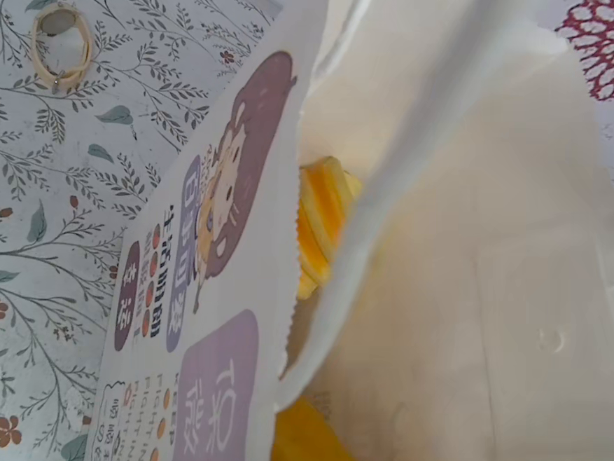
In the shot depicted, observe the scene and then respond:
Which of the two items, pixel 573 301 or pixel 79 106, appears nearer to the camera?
pixel 573 301

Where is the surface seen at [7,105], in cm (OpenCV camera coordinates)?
(-23.9, -9.4, 34.0)

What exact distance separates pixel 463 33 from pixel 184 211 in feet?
0.41

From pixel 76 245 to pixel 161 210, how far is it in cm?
13.7

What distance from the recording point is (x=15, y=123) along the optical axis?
33.9 centimetres

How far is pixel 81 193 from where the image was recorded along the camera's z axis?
0.35 meters

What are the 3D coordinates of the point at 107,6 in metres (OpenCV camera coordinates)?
(-0.191, -0.199, 0.425)

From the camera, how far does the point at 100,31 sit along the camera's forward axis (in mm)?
411

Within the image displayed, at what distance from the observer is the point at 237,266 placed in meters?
0.12

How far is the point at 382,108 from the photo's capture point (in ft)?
0.77

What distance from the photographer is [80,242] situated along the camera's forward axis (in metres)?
0.34

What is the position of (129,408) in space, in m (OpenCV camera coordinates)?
(-0.083, 0.077, 0.205)

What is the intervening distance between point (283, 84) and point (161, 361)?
0.348 ft

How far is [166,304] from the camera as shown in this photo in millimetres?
185

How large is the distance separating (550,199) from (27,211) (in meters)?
0.32

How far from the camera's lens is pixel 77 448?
289 mm

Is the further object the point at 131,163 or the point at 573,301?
the point at 131,163

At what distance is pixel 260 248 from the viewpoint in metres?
0.12

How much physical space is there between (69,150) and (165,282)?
8.80 inches

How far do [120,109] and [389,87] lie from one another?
0.27 meters
